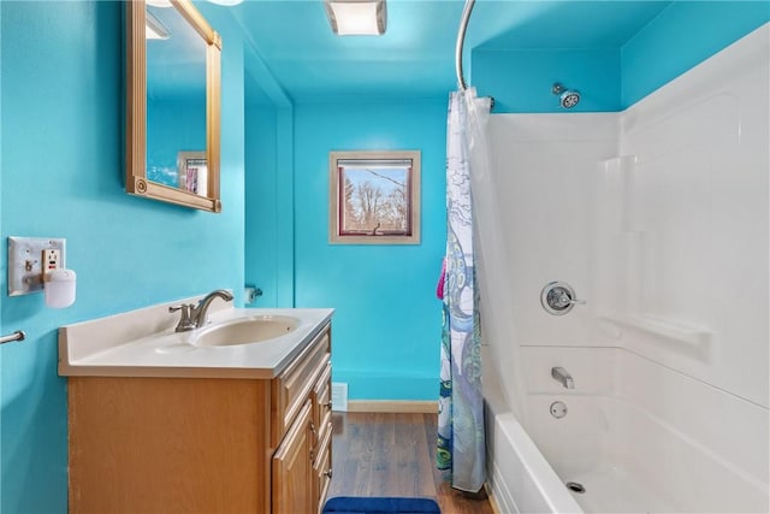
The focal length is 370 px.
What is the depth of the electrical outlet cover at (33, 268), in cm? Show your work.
Endpoints: (29, 237), (29, 293)
Physical size ≈ 12.0 cm
Size in the image = 293 - 237 = 56 px
Distance = focal length × physical size / size in the image = 370 × 12.0 / 56 = 79.3 cm
